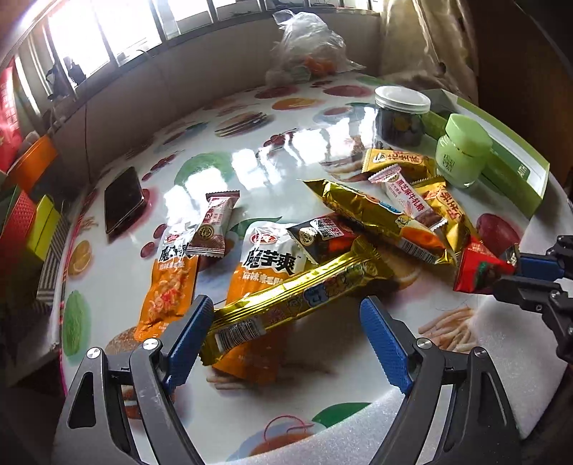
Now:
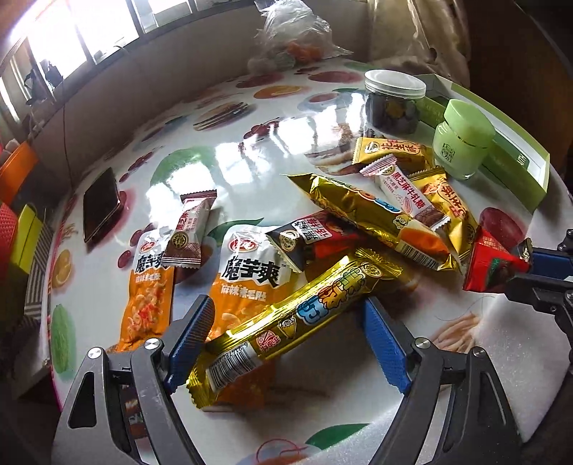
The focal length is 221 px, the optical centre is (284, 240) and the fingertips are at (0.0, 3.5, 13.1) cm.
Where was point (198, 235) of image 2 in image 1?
[223, 229]
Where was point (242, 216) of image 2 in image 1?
[262, 214]
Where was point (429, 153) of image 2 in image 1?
[431, 164]
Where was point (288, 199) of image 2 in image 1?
[303, 201]
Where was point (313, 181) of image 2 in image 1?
[325, 186]
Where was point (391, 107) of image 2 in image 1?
[398, 121]
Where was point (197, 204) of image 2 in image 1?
[222, 202]
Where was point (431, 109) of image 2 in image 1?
[435, 123]
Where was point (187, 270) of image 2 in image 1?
[210, 259]
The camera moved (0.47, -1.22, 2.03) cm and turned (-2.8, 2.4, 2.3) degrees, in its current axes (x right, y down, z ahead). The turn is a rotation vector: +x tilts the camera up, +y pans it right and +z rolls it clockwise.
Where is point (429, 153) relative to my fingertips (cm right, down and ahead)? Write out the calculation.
Match in image 1: (431, 164)
Lens distortion: too large to triangulate
Depth ~ 15.8 cm
Right of the camera ~ 13.2 cm
Down from the camera ~ -7.9 cm
Offset = (right, down, depth) - fingertips = (13.2, -7.9, 15.8) - (0.0, 3.5, 13.1) = (13.2, -11.4, 2.7) cm
Between the fingers? no
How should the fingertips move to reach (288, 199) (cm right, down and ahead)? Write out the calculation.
Match in image 1: (303, 201)
Lens distortion: small
Corrected for the turn = (303, 201) rotated by (2.8, -2.4, -2.3) degrees = (292, 189)
Disparity in y = 189 - 199 = -10 px
Pixels from centre = 189 - 240 = -51 px
Depth = (focal length * move down - pixels from centre * move ahead) / disparity = (221 * (-1.22) - (-51) * 2.03) / (-10) = (-269.62 - (-103.53)) / (-10) = -166.09 / (-10) = 16.6 cm
Right of the camera = (x - centre x) * depth / focal length = (288 - 284) * 16.6 / 221 = 0.3 cm
Down from the camera = (y - centre y) * depth / focal length = (199 - 240) * 16.6 / 221 = -3.1 cm
Offset = (right, down, depth) - fingertips = (0.3, -3.1, 16.6) - (0.0, 3.5, 13.1) = (0.3, -6.6, 3.5) cm
Between the fingers? no
